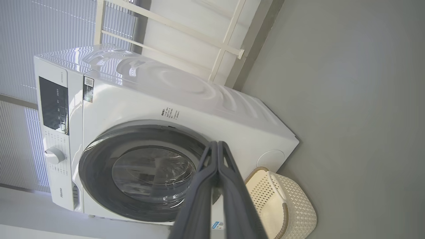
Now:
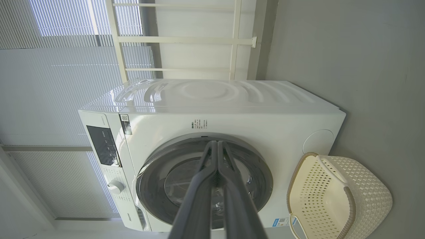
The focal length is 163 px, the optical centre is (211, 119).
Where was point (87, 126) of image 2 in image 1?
[40, 78]
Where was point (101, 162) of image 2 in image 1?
[44, 124]
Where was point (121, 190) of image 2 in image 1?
[60, 160]
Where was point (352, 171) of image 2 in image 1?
[292, 191]
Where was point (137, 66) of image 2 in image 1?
[116, 32]
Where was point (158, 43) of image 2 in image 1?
[146, 18]
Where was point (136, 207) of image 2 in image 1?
[73, 184]
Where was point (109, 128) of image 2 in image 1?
[66, 88]
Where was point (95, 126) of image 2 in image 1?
[50, 81]
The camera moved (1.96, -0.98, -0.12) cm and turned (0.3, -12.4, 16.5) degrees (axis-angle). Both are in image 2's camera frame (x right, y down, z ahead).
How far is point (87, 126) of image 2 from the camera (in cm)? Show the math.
Same point in image 1: (40, 78)
Lens distortion: too large to triangulate
Depth ≈ 47.0 cm
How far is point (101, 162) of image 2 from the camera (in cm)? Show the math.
Same point in image 1: (44, 124)
Lens distortion: too large to triangulate
Depth ≈ 53.1 cm
